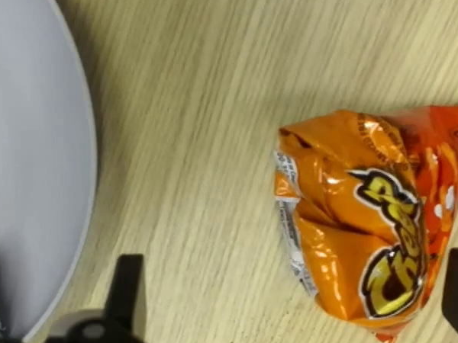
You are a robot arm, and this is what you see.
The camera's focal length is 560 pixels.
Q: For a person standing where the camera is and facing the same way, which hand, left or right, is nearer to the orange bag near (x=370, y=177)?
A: right
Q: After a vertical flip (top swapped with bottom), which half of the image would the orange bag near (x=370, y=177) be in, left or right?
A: right
